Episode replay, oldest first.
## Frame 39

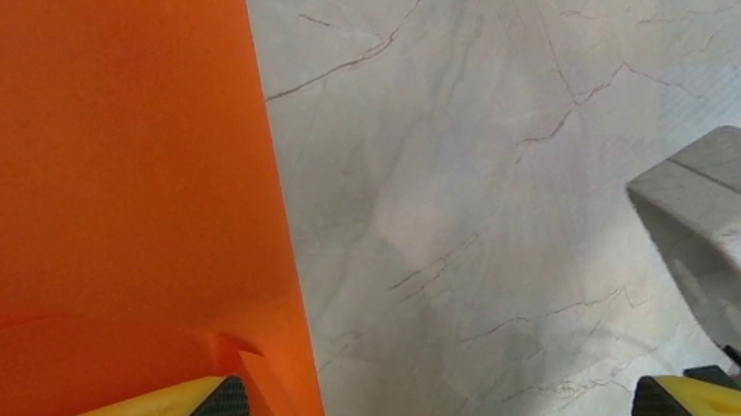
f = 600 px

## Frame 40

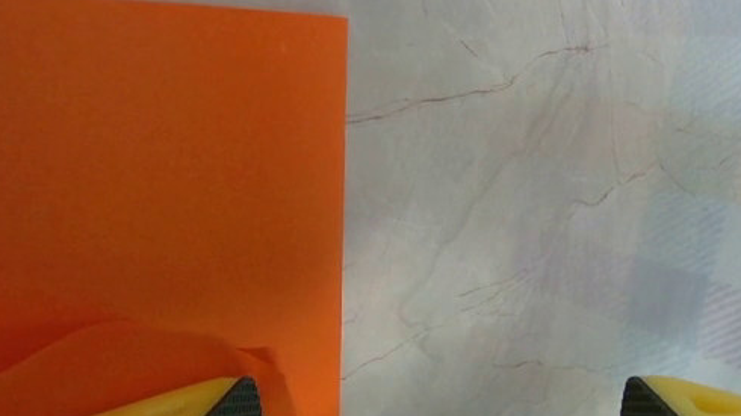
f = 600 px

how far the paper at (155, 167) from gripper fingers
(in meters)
0.055 m

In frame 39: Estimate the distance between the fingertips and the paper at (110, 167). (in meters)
0.059 m

